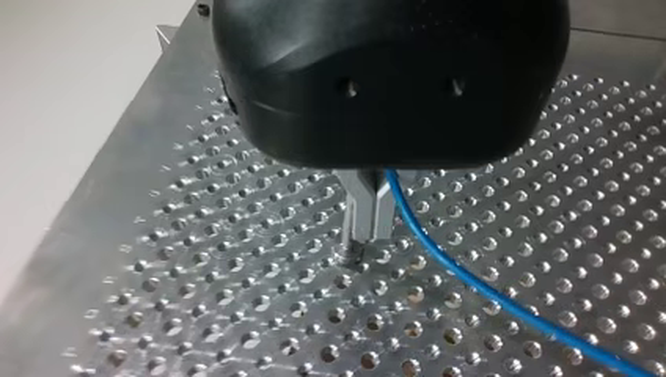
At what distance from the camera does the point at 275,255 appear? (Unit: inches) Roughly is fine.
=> 11in
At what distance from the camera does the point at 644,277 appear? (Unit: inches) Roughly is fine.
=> 11in
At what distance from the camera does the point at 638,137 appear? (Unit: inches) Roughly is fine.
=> 13in
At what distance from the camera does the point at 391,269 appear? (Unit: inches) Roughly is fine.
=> 10in
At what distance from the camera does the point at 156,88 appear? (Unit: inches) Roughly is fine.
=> 14in
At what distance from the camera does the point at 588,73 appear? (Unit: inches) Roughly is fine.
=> 15in
